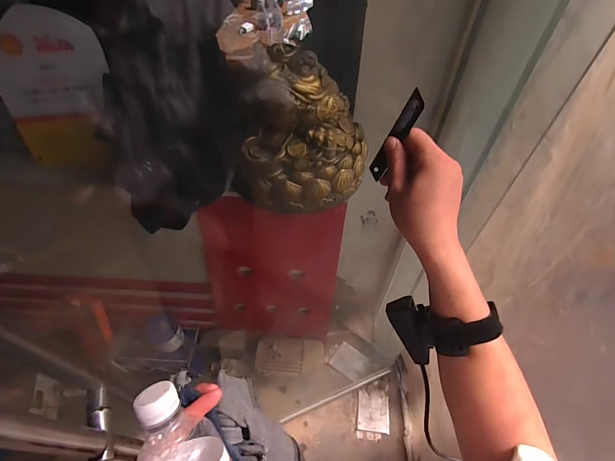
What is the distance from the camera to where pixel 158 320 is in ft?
4.060

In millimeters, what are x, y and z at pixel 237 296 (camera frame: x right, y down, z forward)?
(-324, 306, 1536)

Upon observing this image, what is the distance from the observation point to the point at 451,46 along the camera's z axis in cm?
68.0

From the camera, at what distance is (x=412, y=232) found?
1.052 ft

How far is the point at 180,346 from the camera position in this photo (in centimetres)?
132.9

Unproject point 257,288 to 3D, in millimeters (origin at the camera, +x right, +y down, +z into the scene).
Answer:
(-234, 271, 1552)

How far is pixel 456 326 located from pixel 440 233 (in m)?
0.088

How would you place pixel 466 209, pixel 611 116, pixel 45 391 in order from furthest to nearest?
pixel 45 391
pixel 466 209
pixel 611 116

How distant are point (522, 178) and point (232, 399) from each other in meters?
0.698

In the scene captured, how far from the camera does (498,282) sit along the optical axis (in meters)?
0.779

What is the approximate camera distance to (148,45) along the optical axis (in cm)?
53.0

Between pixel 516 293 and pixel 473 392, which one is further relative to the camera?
pixel 516 293

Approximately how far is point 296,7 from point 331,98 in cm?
191.8

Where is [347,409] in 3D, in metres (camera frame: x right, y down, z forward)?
(0.173, 0.776, 1.439)

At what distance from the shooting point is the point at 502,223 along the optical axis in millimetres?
781

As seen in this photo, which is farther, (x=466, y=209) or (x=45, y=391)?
(x=45, y=391)

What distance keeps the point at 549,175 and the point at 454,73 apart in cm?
28.5

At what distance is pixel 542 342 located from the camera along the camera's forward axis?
0.553 metres

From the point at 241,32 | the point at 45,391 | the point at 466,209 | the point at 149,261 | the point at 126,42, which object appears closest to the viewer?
the point at 126,42

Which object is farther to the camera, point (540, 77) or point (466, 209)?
point (466, 209)

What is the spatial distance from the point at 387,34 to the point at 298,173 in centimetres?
35.0

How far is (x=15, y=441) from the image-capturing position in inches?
15.46

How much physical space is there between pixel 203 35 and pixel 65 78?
0.393m
